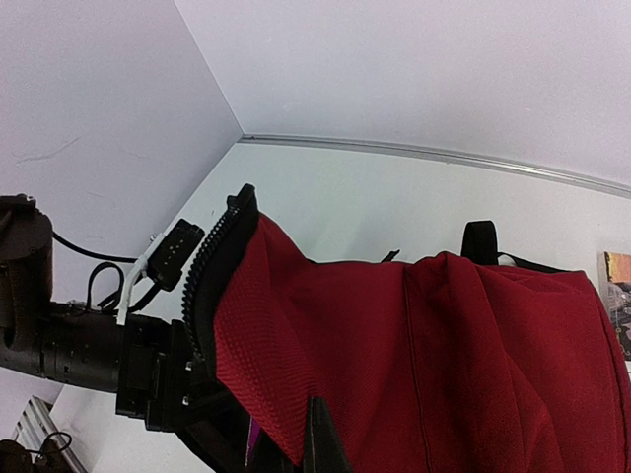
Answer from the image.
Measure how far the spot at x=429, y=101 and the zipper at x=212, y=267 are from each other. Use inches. 20.4 inches
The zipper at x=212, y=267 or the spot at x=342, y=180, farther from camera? The spot at x=342, y=180
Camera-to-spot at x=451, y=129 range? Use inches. 20.4 inches
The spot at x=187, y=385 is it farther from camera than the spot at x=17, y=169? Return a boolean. False
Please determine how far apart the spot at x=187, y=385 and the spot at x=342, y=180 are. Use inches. 17.7 inches
